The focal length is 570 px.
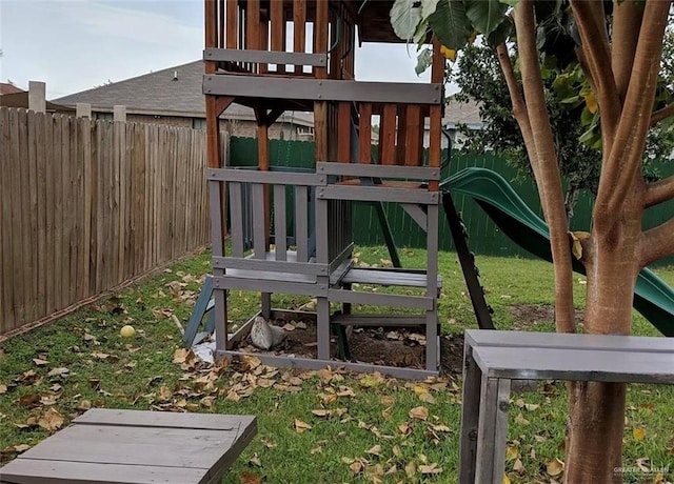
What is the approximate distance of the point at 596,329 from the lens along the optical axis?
2039mm

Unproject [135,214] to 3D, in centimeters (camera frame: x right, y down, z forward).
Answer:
(-234, -32, 666)

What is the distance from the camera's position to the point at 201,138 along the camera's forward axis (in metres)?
9.16

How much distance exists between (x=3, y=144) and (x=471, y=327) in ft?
13.8

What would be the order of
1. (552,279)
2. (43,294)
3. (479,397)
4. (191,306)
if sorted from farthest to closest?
1. (552,279)
2. (191,306)
3. (43,294)
4. (479,397)

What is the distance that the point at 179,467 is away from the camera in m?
2.01

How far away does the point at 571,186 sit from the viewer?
6.88 meters

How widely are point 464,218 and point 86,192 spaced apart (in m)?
6.95

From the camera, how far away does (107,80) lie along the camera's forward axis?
31000mm

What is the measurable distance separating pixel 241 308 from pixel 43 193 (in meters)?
2.10

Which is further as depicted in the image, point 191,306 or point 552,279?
point 552,279

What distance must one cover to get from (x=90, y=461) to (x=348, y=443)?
1360 millimetres

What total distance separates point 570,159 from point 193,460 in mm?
5976

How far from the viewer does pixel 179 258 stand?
27.1 ft

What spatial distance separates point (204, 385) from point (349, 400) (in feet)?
3.11

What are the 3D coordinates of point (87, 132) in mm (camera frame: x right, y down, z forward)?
(-2387, -1055, 5496)

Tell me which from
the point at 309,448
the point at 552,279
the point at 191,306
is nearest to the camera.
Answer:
the point at 309,448

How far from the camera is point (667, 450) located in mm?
2971

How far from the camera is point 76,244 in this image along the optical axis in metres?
5.31

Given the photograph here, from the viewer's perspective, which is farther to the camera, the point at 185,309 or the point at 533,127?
the point at 185,309

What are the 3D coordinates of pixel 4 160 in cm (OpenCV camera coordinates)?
(-249, -61, 430)

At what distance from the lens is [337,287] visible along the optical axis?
4746 mm

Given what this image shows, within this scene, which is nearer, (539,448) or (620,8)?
(620,8)
